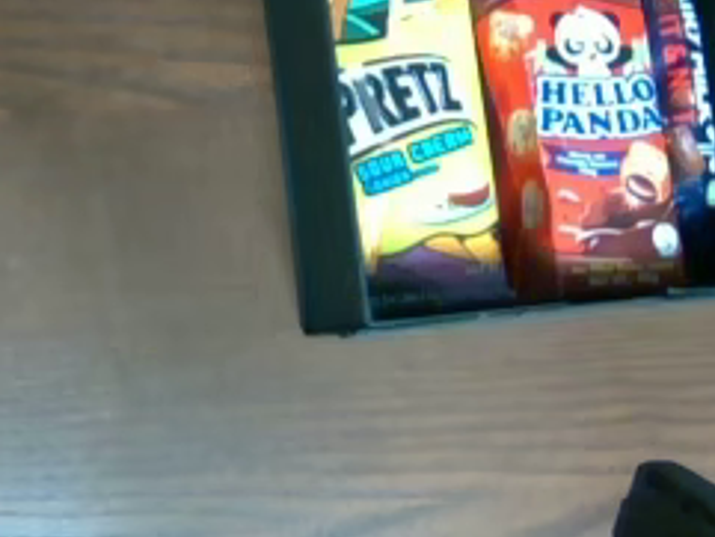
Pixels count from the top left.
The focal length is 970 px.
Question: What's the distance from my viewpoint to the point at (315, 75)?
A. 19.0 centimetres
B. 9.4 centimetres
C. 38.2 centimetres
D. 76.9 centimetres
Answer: C

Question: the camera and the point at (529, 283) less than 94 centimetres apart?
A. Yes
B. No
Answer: A

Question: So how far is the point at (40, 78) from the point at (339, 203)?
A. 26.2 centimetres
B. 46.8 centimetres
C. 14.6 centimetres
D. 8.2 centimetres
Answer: C

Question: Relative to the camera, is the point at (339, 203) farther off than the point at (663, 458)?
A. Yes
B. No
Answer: B

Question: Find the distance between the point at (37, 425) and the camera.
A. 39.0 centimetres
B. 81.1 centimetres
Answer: A

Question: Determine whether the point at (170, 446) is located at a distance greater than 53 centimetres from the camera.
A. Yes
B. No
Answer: B

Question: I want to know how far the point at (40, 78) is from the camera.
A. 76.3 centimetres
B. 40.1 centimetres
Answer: B

